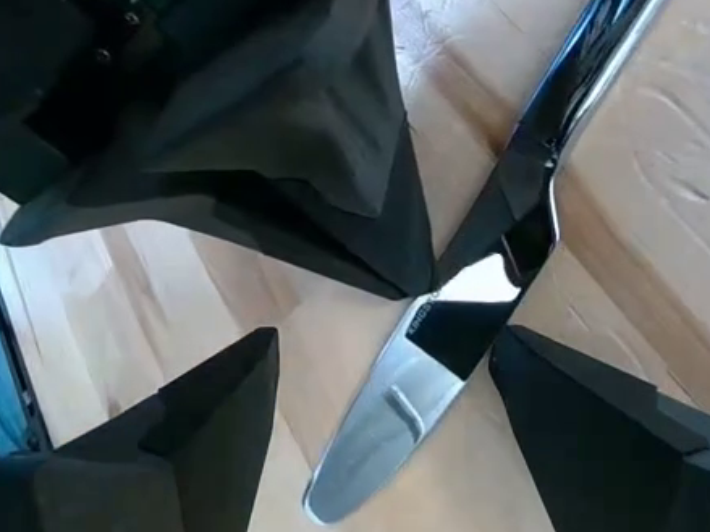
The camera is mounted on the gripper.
Prompt: How far off is the point at (689, 298) from whoever took this picture (inches)?
Response: 3 inches

Prompt: Is the distance from the camera to the point at (602, 437) greater than the distance to the point at (510, 92)?
Response: no

Prompt: From the camera, how far is the point at (190, 151) (inches)?
Response: 3 inches

Prompt: Determine the distance from the point at (668, 154) to the point at (190, 151). [inches]
Response: 3 inches

